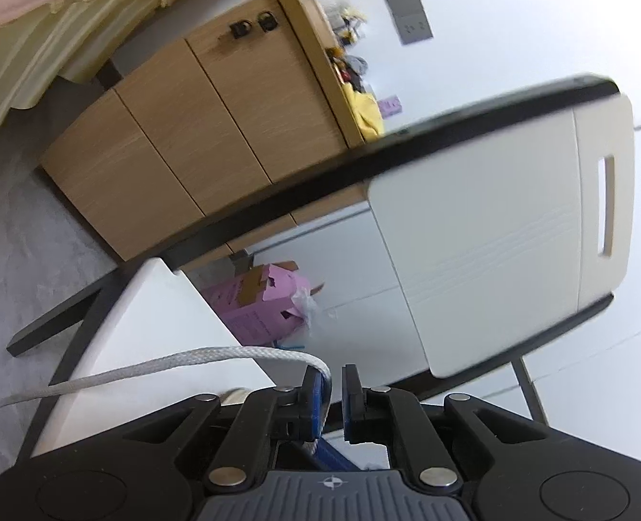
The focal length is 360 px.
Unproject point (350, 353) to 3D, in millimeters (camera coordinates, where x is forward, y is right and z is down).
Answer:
(826, 70, 219)

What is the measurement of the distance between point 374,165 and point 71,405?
27.5 cm

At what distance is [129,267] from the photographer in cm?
31.3

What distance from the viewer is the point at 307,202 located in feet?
0.962

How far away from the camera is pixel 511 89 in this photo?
0.888 meters

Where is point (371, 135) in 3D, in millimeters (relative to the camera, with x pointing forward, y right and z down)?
(584, 86, -215)

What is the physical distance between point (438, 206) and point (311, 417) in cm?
26.4

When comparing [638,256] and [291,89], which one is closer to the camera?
[291,89]

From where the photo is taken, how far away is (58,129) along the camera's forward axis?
0.621m

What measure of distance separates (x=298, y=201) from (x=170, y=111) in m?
0.359

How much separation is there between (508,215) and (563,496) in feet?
1.073

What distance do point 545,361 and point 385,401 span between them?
2.243ft

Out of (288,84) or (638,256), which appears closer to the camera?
(288,84)

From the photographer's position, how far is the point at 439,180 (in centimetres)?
29.9

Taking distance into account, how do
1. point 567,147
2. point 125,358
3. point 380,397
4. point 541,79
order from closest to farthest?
1. point 380,397
2. point 125,358
3. point 567,147
4. point 541,79

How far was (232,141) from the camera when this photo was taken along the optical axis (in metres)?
0.549

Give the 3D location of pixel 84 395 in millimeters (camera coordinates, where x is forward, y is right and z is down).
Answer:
(167, -141, 76)

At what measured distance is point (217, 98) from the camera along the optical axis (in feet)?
1.633

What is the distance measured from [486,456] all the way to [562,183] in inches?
13.78

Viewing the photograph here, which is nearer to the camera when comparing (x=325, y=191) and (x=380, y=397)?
(x=380, y=397)

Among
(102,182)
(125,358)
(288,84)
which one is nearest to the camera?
(125,358)

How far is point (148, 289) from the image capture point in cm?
26.6

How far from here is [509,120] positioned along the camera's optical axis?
26.9 cm
